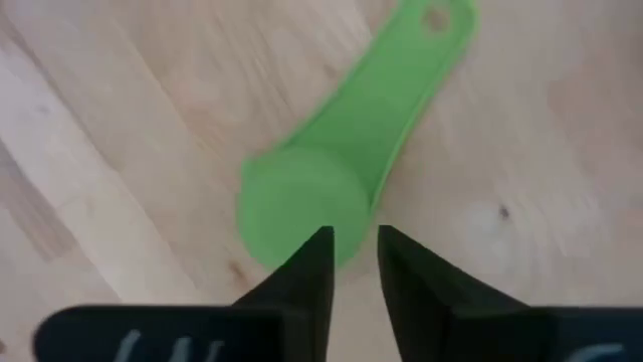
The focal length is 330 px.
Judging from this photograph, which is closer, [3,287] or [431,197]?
[431,197]

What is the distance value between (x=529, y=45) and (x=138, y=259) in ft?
0.678

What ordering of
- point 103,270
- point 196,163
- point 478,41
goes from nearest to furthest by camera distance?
1. point 478,41
2. point 196,163
3. point 103,270

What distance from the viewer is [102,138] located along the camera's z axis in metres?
0.158

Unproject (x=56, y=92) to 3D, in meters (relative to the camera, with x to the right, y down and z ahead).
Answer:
(-0.128, -0.044, 0.155)

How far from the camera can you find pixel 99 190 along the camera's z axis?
165 mm

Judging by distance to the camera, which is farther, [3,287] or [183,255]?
[3,287]

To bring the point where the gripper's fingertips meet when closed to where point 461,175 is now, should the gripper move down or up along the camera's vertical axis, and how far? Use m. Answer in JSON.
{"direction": "up", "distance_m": 0.022}

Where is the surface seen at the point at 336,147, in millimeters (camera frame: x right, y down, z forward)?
(6, -15, 139)

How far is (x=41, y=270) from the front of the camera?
0.601 feet

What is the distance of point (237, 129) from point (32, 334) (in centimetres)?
18.6

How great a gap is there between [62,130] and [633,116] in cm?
25.2

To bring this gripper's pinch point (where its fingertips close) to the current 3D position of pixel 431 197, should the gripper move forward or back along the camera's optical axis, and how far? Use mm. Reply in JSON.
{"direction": "forward", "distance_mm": 34}

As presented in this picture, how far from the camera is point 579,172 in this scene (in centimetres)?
13.2

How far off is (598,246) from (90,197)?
24.1 centimetres

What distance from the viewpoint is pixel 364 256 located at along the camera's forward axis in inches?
6.07

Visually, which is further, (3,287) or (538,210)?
(3,287)

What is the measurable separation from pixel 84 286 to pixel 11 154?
0.079 metres

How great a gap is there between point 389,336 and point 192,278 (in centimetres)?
10.5

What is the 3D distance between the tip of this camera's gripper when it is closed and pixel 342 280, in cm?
5.7

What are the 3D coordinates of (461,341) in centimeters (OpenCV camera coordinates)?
(2.3, 2.6, 5.4)

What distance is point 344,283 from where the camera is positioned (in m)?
0.158

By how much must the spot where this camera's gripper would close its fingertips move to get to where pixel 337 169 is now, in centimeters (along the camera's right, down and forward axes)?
(-0.4, -2.4, 2.3)

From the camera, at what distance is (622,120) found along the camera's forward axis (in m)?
0.125

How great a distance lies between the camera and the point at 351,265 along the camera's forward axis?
6.14 inches

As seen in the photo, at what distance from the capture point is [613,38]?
11.9 cm

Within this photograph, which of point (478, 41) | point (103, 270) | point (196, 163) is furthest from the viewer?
point (103, 270)
